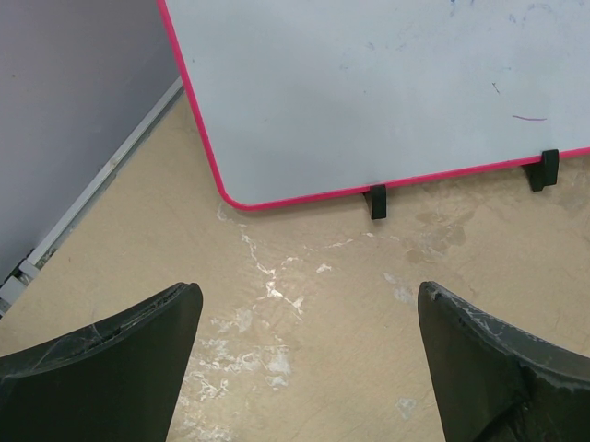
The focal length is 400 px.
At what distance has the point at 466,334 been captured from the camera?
95mm

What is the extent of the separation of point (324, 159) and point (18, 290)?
12.45 inches

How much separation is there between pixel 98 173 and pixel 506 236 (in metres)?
0.404

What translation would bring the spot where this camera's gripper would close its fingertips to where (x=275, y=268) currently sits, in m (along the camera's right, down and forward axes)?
(-0.022, 0.016, 0.209)

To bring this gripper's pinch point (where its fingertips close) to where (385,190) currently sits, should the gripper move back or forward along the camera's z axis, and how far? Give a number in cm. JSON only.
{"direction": "forward", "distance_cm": 18.5}

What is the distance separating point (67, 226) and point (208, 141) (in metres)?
0.191

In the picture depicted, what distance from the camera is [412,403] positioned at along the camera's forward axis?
1.037 ft

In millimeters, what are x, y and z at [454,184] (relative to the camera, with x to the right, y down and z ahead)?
(149, -34, 359)

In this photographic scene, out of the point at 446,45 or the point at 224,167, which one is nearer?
the point at 446,45

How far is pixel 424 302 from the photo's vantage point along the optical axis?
0.135 m

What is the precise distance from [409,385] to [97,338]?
290 mm

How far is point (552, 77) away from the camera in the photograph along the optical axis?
0.955ft

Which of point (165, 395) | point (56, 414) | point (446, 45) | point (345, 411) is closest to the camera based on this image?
point (56, 414)

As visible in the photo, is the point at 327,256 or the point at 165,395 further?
the point at 327,256

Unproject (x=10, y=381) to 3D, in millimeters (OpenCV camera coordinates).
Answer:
(-43, 24, 63)

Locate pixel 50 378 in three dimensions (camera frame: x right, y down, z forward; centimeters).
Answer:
(-4.1, 2.7, 7.0)

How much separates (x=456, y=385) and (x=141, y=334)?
0.083m

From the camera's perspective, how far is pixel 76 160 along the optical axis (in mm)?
410

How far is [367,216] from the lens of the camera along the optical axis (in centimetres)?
36.0

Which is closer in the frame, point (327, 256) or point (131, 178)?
point (327, 256)

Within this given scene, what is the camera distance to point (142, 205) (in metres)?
0.386

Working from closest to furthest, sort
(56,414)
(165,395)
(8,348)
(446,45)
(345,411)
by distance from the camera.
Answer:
(56,414)
(165,395)
(446,45)
(345,411)
(8,348)

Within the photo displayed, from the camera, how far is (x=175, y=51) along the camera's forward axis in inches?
11.49

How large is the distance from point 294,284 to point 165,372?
0.779 ft

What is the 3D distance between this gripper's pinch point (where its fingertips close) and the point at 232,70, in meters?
0.209

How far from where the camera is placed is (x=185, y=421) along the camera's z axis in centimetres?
33.3

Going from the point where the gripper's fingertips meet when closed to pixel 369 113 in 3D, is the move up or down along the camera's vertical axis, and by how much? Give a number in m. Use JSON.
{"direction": "up", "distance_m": 0.111}
